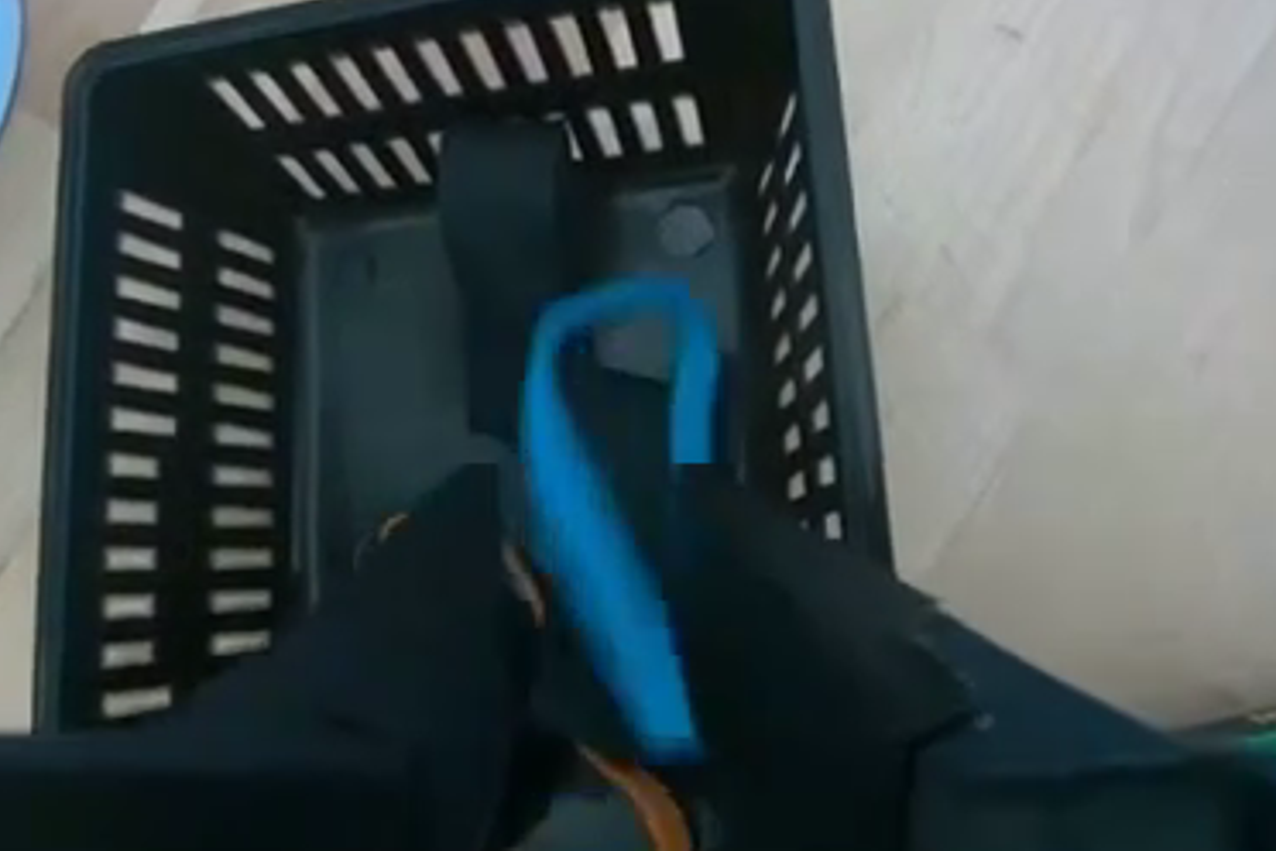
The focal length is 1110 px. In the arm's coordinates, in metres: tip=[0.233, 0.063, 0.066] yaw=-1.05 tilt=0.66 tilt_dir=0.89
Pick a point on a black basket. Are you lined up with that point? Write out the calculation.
Black basket: pixel (258, 430)
Going straight down, the gripper lands at: (672, 557)
Offset right in the picture ≈ -0.070 m
Offset up in the picture ≈ 0.022 m
Picture right, in the arm's axes = (cos(yaw), sin(yaw)) = (cos(-1.05), sin(-1.05)) = (0.498, -0.867)
Picture up, in the arm's axes = (-sin(yaw), cos(yaw)) = (0.867, 0.498)
Move = offset right · picture right + offset up · picture up = -0.070 · (0.498, -0.867) + 0.022 · (0.867, 0.498) = (-0.016, 0.072) m
Goal = tip + move = (0.233, 0.063) + (-0.016, 0.072) = (0.217, 0.135) m
Length of the move = √((-0.016)² + 0.072²) = 0.074 m
Lined up (within 0.02 m)? 0.074 ≥ 0.02, so no
